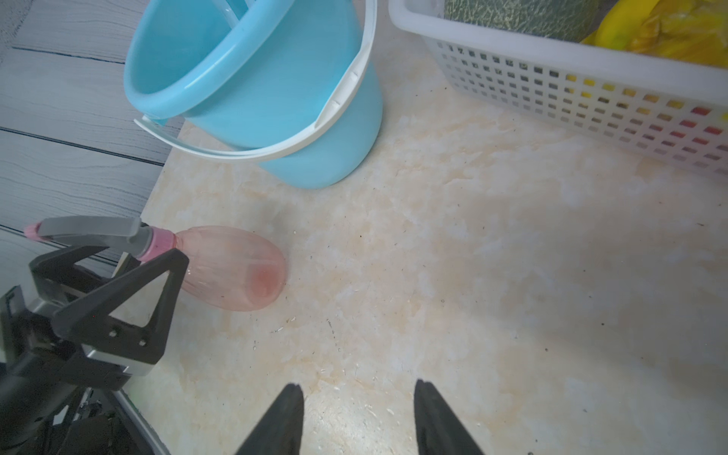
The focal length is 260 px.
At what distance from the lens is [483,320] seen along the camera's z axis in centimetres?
21.0

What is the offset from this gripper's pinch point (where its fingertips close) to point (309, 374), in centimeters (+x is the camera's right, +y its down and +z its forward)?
(-5.1, 7.7, 16.8)

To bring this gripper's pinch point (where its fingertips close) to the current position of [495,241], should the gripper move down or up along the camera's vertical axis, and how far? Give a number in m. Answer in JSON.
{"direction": "up", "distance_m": 0.051}

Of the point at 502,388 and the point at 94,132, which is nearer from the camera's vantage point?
the point at 502,388

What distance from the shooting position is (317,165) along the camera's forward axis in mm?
259

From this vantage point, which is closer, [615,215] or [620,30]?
[620,30]

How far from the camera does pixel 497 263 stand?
0.22 meters

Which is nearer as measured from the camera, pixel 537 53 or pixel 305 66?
pixel 537 53

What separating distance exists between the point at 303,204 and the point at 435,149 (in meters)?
0.17

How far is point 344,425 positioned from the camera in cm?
23.5

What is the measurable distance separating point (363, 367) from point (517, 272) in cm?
15.7

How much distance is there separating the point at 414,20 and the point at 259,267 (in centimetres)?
24.6

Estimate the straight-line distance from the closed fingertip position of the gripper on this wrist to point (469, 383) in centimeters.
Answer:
14.8

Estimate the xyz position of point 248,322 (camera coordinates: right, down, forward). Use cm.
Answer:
(-13.7, 9.3, 31.6)

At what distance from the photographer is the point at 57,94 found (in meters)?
0.43

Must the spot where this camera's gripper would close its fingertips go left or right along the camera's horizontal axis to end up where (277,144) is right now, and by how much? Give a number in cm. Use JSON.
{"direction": "left", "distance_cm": 6.7}

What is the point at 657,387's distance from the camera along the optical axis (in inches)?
6.30

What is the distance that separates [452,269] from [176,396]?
1.249 ft

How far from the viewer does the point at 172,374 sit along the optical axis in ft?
1.15

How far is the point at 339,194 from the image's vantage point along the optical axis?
0.31 metres

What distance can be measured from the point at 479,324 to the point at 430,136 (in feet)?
0.60

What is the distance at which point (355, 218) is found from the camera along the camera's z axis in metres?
0.29

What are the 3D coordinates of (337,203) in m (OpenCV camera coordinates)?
(-0.026, -0.043, 0.304)

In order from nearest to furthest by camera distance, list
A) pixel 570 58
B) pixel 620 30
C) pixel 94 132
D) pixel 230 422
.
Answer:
pixel 570 58 → pixel 620 30 → pixel 230 422 → pixel 94 132

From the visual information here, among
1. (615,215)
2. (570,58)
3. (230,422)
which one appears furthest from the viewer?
(230,422)

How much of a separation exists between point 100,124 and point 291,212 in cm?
44.9

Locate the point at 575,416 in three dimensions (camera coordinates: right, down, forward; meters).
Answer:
(0.147, 0.110, 0.172)
